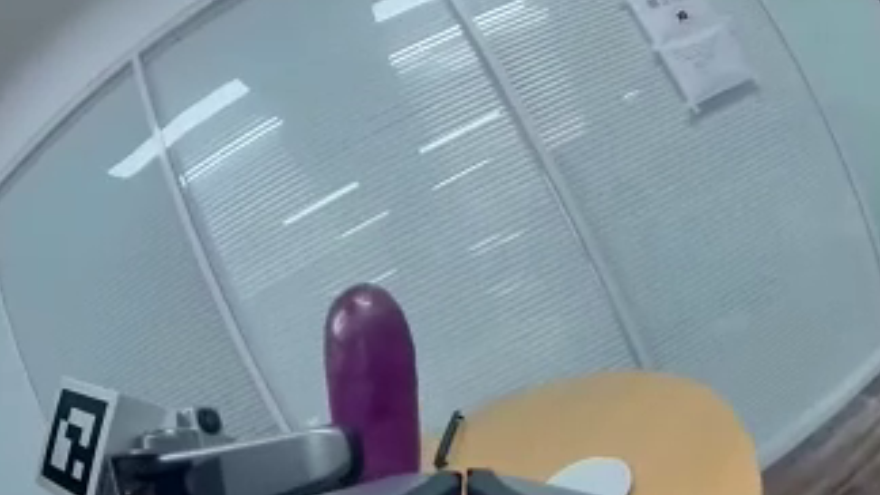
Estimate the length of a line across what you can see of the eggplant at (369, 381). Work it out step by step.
Actual span ≈ 4.2 cm
Opposite edges: (326, 386), (415, 376)
Apparent span = sqrt((415 - 326)^2 + (386 - 376)^2) = 90 px
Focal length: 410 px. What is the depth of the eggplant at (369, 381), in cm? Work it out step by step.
Depth = focal length * actual span / apparent span = 410 * 4.2 / 90 = 19.1 cm
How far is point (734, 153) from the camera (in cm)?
121.1
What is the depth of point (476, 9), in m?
1.197
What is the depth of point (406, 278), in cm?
119.8
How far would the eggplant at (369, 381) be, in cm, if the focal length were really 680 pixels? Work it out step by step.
Depth = focal length * actual span / apparent span = 680 * 4.2 / 90 = 31.7 cm
